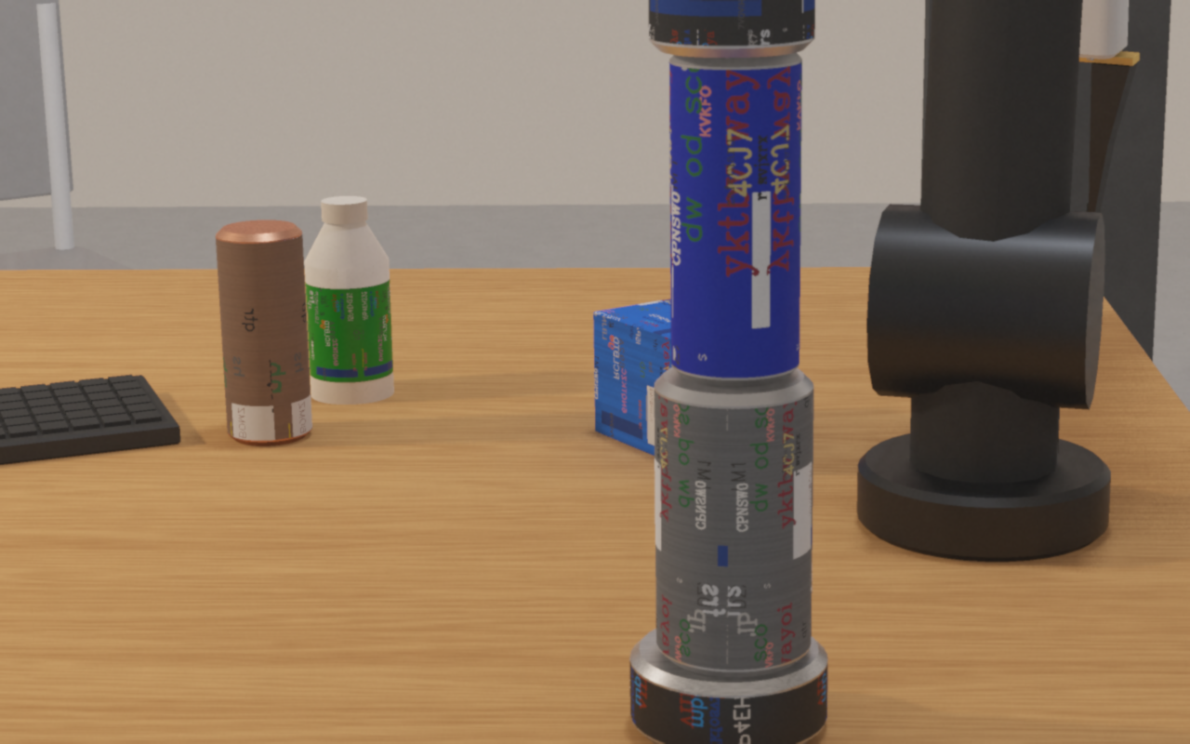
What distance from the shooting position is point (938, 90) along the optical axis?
3.792 ft

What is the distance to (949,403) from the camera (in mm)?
1158

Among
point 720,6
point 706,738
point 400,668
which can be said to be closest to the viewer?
point 720,6

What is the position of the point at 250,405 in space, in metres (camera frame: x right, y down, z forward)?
(-0.212, 0.021, 1.358)

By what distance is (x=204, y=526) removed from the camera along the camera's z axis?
4.005 ft

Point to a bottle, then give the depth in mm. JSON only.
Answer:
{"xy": [349, 308], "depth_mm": 1440}

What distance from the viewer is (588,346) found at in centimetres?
159.8

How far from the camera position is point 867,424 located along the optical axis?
139.4 cm

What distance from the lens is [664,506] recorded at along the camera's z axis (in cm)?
91.1

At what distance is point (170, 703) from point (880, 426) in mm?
559

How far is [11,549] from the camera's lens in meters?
1.190

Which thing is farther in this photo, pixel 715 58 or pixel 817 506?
pixel 817 506

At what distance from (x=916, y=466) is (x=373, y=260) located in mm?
425

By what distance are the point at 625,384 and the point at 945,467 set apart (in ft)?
0.820

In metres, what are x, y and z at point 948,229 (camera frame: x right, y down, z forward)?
(0.184, -0.074, 1.148)

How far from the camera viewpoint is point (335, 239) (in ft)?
4.722

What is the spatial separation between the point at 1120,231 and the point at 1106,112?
1.260m

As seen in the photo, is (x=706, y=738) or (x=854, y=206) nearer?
(x=706, y=738)
